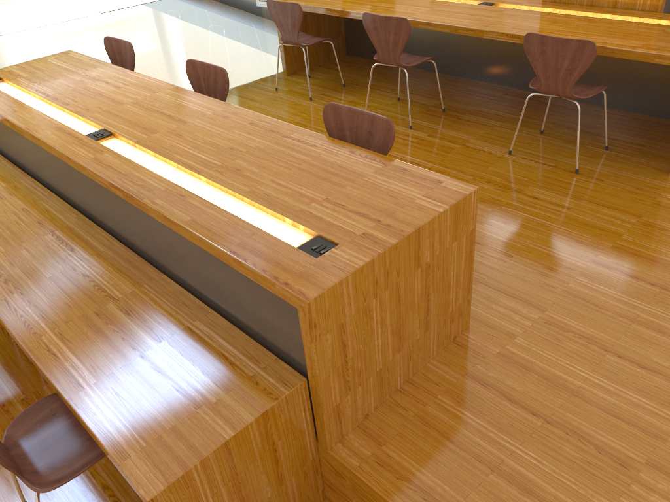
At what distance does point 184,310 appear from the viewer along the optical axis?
198cm

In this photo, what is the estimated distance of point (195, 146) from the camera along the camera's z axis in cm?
235

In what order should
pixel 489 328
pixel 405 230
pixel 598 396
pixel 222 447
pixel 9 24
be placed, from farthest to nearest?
pixel 9 24 > pixel 489 328 > pixel 598 396 > pixel 405 230 > pixel 222 447

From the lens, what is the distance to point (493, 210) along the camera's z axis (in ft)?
9.53

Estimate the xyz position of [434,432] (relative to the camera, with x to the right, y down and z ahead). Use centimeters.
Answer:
(31, 58, 184)

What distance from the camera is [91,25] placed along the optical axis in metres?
3.92

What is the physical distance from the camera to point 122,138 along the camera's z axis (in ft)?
8.23

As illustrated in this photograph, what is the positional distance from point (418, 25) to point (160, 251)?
8.14 ft

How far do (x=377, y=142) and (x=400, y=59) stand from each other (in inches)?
63.9

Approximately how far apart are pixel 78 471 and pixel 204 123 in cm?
148

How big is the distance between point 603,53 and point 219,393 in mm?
2610

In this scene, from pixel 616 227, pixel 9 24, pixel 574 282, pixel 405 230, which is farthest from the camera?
pixel 9 24

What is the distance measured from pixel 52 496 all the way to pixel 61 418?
0.40 metres

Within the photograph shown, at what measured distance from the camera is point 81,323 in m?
1.97

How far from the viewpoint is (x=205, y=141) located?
93.8 inches

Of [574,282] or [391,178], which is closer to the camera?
[391,178]

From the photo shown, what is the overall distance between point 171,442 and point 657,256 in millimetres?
2102

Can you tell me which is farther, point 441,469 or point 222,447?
point 441,469

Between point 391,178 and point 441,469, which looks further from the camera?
point 391,178

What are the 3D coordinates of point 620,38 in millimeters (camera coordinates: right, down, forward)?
(1512, -1127, 3071)

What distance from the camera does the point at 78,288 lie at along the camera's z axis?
7.02 ft

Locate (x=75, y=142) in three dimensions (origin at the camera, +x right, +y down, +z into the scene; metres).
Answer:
(-1.11, -0.46, 2.49)

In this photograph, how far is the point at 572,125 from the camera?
3652 mm
